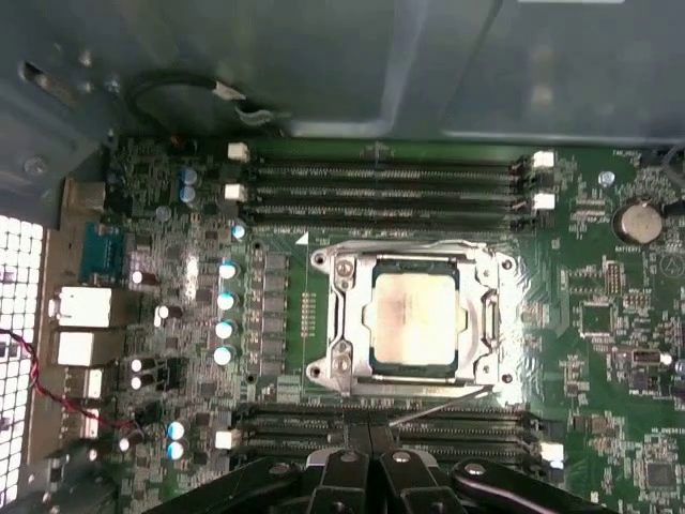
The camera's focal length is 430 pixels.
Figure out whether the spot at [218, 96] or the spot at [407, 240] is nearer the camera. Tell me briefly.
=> The spot at [218, 96] sits closer.
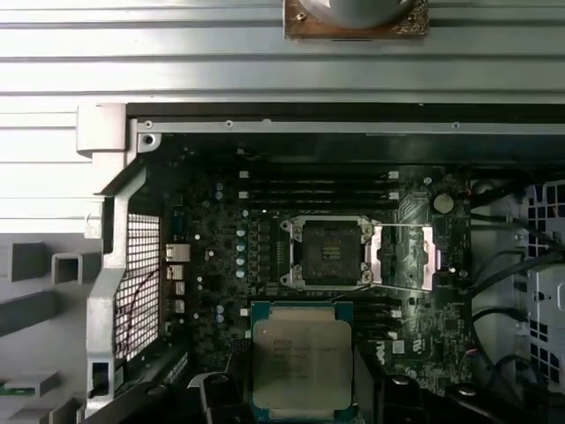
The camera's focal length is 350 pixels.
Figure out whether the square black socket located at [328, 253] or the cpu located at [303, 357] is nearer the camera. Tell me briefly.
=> The cpu sits closer.
